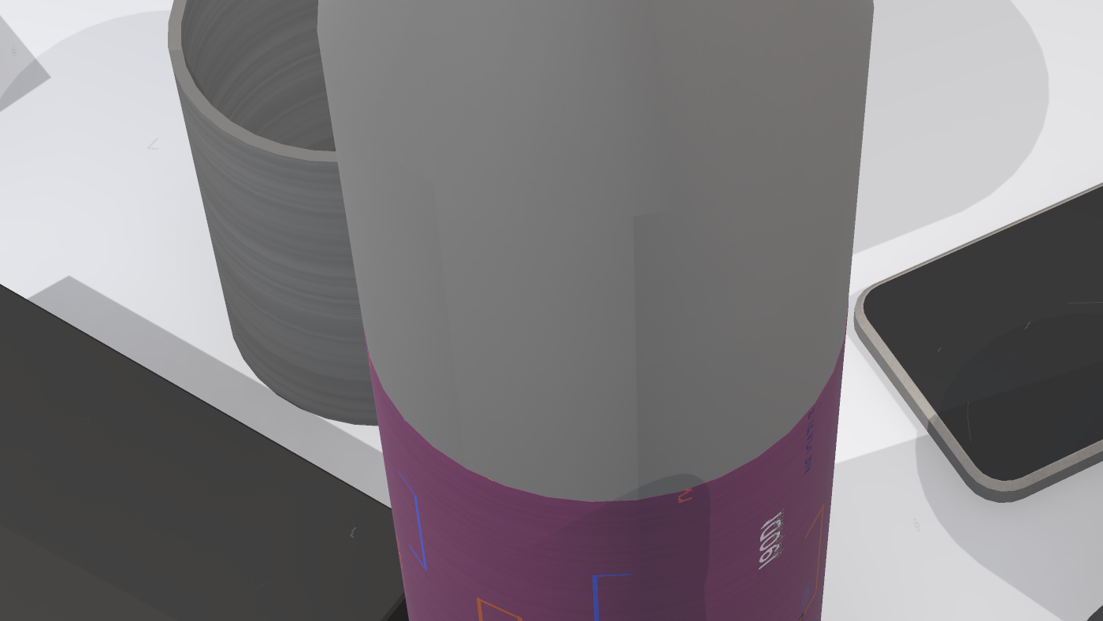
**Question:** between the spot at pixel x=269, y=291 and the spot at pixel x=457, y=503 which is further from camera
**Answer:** the spot at pixel x=269, y=291

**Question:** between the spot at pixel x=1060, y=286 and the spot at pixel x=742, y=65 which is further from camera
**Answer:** the spot at pixel x=1060, y=286

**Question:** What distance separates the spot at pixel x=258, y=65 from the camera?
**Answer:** 65.1 cm

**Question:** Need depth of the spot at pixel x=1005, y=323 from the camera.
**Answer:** 65.7 cm

